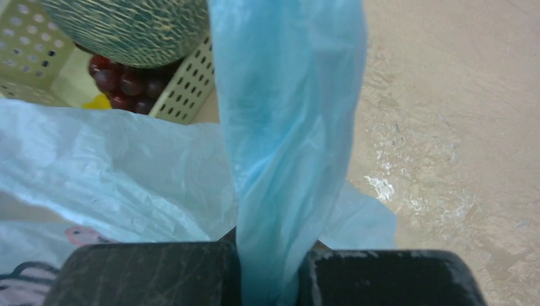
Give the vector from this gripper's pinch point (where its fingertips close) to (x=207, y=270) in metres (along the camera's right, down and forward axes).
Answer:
(-0.006, -0.013, -0.116)

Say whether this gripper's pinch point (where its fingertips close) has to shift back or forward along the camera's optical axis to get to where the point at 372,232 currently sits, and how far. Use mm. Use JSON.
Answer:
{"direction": "forward", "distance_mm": 116}

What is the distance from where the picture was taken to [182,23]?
18.3 cm

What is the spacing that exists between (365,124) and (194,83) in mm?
183

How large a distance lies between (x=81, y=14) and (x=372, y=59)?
0.860ft

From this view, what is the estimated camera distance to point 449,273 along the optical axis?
3.1cm

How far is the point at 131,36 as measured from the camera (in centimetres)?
17.2

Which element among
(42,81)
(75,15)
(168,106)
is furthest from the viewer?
(42,81)

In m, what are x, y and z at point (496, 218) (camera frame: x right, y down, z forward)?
(0.219, 0.062, 0.270)

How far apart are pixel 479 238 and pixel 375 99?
172 mm

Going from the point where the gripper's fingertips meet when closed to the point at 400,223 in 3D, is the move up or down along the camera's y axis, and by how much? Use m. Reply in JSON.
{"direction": "down", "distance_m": 0.043}

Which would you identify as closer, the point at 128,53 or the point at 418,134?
the point at 128,53

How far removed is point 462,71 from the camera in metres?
0.285

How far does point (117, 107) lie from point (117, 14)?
0.115 metres

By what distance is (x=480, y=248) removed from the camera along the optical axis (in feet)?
0.886

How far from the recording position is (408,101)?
291 mm

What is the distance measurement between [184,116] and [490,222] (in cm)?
33.1

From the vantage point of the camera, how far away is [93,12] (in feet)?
0.517

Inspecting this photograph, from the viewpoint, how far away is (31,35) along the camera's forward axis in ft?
1.004

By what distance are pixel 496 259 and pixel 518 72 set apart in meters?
0.189

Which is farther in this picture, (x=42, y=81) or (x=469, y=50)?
(x=42, y=81)

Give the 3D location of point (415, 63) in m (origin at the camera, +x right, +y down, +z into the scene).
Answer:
(0.150, -0.100, 0.293)

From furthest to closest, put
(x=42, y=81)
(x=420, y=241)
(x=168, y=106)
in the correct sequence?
(x=42, y=81) → (x=420, y=241) → (x=168, y=106)

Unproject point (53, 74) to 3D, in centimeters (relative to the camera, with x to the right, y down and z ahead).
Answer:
(-28.2, -10.4, 34.7)

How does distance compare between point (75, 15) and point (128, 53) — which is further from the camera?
point (128, 53)

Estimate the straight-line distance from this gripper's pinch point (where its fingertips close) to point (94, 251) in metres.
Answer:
0.118

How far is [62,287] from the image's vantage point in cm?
3.1
